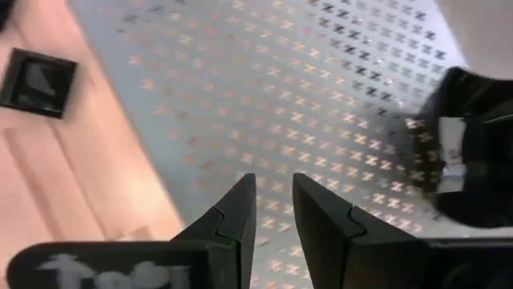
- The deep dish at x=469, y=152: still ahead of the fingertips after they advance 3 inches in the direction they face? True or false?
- False.
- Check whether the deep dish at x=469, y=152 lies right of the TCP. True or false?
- True.
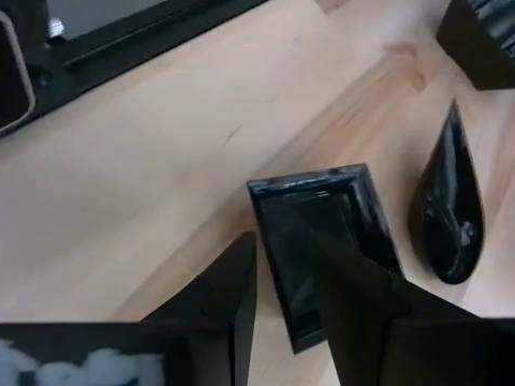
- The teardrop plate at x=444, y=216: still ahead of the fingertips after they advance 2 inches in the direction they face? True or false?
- True.
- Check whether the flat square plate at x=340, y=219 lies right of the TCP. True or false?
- True.
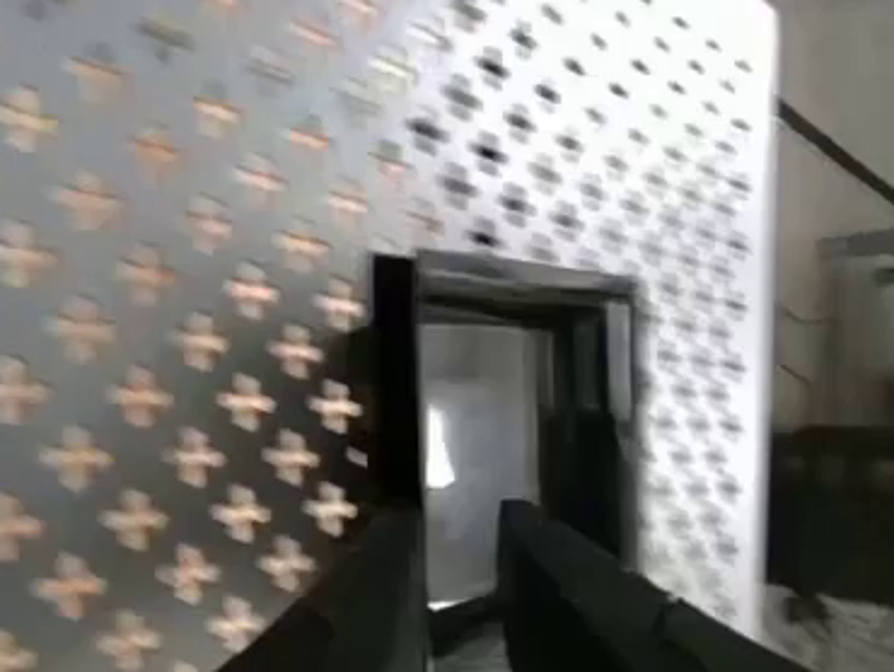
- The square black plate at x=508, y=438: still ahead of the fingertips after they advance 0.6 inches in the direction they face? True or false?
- True.
